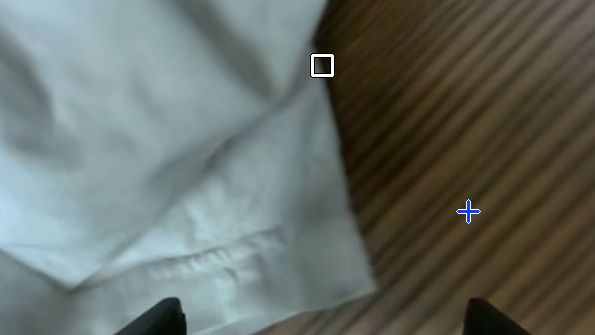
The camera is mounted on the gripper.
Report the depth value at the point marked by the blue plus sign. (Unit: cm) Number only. 13.9
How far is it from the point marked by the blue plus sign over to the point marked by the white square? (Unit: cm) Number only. 6.3
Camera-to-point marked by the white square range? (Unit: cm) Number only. 13.3
